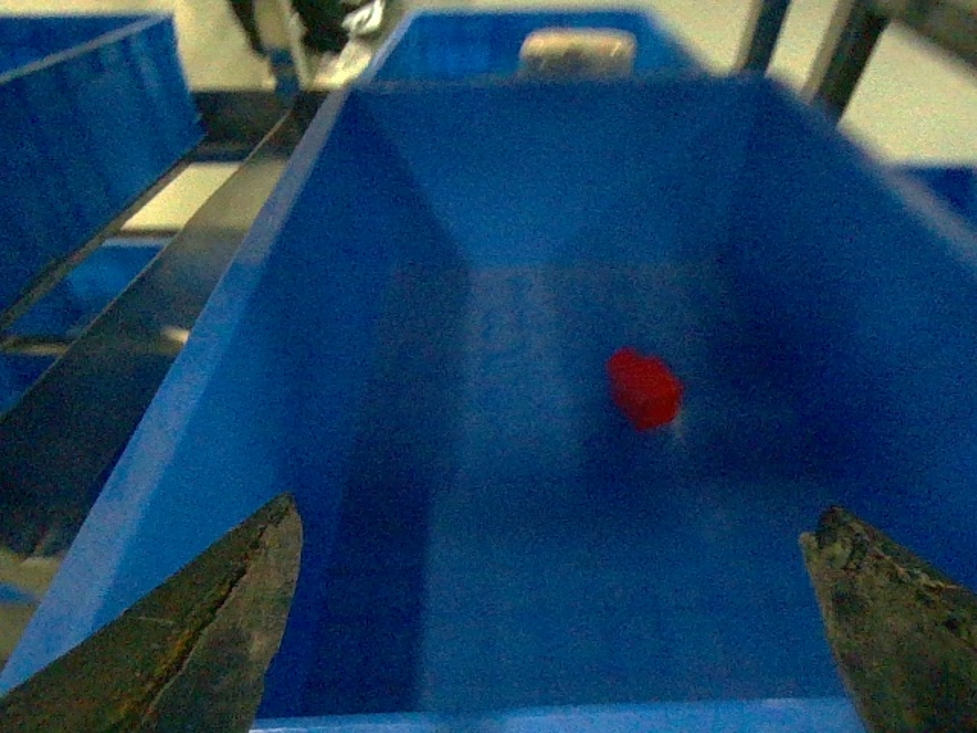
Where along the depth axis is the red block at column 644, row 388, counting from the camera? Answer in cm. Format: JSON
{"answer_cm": 42.2}

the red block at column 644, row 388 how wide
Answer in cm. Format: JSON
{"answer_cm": 6.4}

